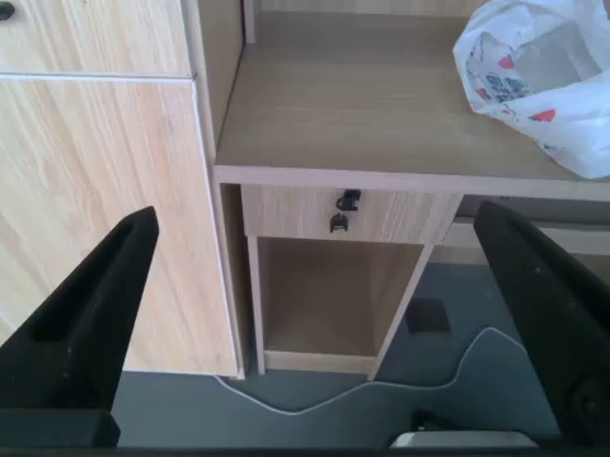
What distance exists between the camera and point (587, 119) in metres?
0.487

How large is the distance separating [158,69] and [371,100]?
12.27 inches

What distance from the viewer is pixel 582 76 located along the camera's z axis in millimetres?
647

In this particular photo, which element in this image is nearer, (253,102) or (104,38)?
(104,38)

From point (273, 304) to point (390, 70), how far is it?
58.8cm

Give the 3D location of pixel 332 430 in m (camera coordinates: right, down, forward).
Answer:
(0.061, 0.466, 0.948)

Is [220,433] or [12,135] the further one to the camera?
[220,433]

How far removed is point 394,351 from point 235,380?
41.0cm

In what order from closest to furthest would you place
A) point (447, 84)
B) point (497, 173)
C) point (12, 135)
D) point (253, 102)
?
1. point (12, 135)
2. point (497, 173)
3. point (253, 102)
4. point (447, 84)

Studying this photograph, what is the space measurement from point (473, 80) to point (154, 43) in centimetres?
44.2

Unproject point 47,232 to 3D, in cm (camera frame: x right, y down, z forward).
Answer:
(-36.6, 0.7, 56.1)

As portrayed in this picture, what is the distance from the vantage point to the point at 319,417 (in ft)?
3.165

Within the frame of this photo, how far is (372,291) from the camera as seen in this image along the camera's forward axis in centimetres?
100.3

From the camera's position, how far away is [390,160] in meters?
0.515

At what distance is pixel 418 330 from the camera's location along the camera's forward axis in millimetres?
1110

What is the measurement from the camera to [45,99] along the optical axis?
415mm

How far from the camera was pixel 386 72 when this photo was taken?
650 mm
